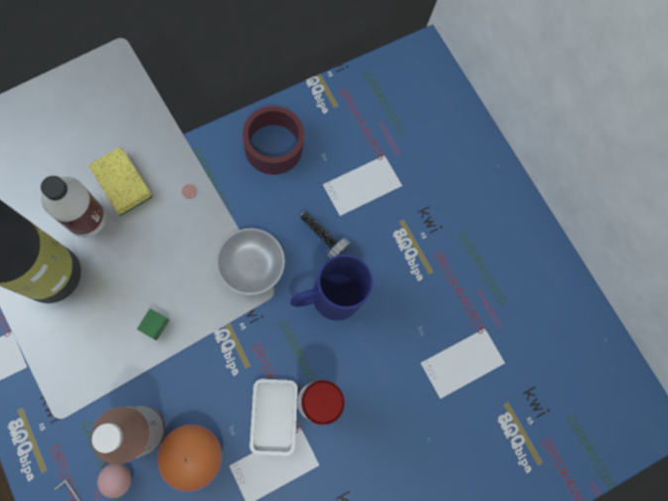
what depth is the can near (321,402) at About 70.8 cm.
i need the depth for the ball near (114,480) 74.7 cm.
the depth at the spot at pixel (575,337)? That's 89.6 cm.
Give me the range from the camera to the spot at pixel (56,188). 73.6 cm from the camera.
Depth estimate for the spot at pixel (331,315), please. Approximately 83.1 cm.
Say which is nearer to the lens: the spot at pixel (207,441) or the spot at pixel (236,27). It's the spot at pixel (207,441).
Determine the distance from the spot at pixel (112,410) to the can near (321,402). roughly 24.8 cm
